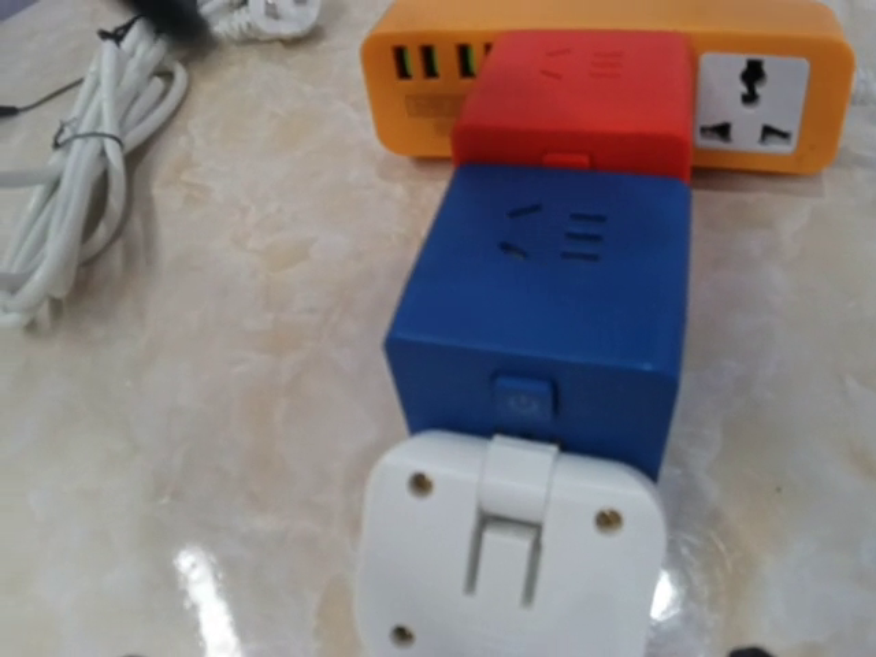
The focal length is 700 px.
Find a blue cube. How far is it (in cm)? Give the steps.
Pixel: (537, 329)
Opposite edges: (409, 279), (683, 332)
Span in the image = √((683 - 409)² + (332 - 279)²) = 279 px
True span ≈ 5.7 cm
Depth = focal length · true span / span in the image = 700 · 5.7 / 279 = 14.3 cm
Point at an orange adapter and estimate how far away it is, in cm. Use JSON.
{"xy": [771, 65], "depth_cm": 19.0}
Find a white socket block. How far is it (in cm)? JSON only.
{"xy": [756, 117], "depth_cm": 20.4}
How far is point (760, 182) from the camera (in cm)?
22.5
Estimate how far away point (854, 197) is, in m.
0.214
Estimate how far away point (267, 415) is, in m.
0.212
